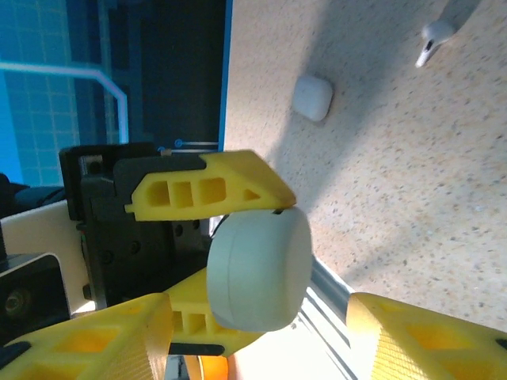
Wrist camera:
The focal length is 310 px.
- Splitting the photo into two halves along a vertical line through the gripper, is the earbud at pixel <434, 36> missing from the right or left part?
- left
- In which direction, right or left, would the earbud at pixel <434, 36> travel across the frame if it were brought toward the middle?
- left
